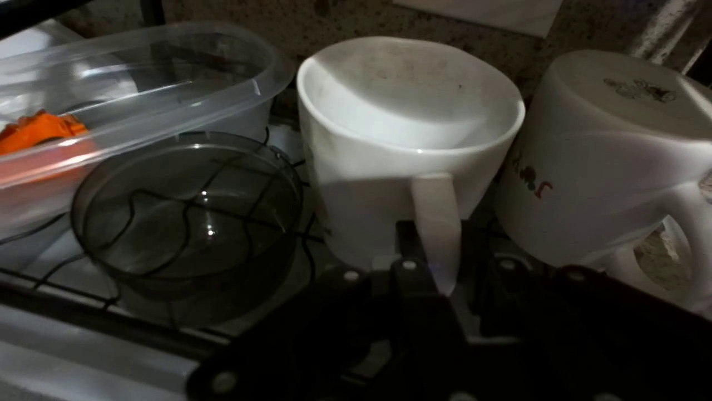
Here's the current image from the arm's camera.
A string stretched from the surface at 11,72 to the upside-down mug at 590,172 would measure 15.4 in.
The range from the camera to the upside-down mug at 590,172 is 8.1 in.
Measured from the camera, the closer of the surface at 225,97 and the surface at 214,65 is the surface at 225,97.
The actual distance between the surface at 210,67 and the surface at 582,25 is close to 11.3 in.
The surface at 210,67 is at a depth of 13.5 in.
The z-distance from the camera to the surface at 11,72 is 11.8 in.
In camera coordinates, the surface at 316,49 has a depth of 13.4 in.
